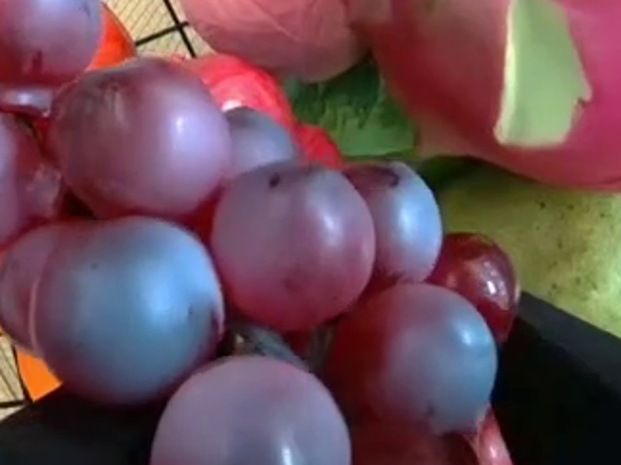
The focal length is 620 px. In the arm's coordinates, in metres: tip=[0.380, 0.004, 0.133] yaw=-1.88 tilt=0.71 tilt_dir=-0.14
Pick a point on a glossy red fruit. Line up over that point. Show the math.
Glossy red fruit: at (474, 270)
Where the gripper would land: (366, 301)
Gap right in the image ≈ 0.016 m
Gap up in the image ≈ 0.001 m
Image right, in the arm's axes = (cos(yaw), sin(yaw)) = (cos(-1.88), sin(-1.88)) = (-0.304, -0.953)
Image up, in the arm's axes = (-sin(yaw), cos(yaw)) = (0.953, -0.304)
Move = gap right · image right + gap up · image up = 0.016 · (-0.304, -0.953) + 0.001 · (0.953, -0.304) = (-0.004, -0.016) m
New position = tip + move = (0.380, 0.004) + (-0.004, -0.016) = (0.376, -0.012) m
Distance to move = √((-0.004)² + (-0.016)²) = 0.016 m
Lined up already (within 0.02 m)? 0.016 < 0.02, so yes
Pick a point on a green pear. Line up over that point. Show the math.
Green pear: at (593, 243)
Where the gripper would land: (366, 301)
Gap right in the image ≈ 0.058 m
Gap up in the image ≈ 0.025 m
Image right, in the arm's axes = (cos(yaw), sin(yaw)) = (cos(-1.88), sin(-1.88)) = (-0.304, -0.953)
Image up, in the arm's axes = (-sin(yaw), cos(yaw)) = (0.953, -0.304)
Move = gap right · image right + gap up · image up = 0.058 · (-0.304, -0.953) + 0.025 · (0.953, -0.304) = (0.006, -0.063) m
New position = tip + move = (0.380, 0.004) + (0.006, -0.063) = (0.386, -0.059) m
Distance to move = √(0.006² + (-0.063)²) = 0.063 m
Lined up already (within 0.02 m)? 0.063 ≥ 0.02, so no
